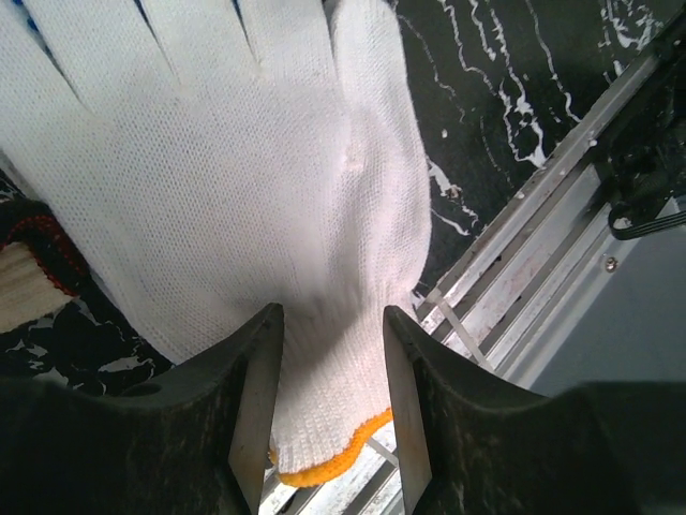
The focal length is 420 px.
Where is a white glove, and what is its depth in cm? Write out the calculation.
Pixel: (229, 168)
Edges: (75, 243), (428, 243)
Size in pixels = 428 - 75 = 353 px
True size ≈ 12.3 cm
Distance = focal length * true size / size in pixels = 420 * 12.3 / 353 = 14.6 cm
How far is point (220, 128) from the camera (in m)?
0.136
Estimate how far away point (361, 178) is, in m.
0.157
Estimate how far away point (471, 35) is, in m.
0.193
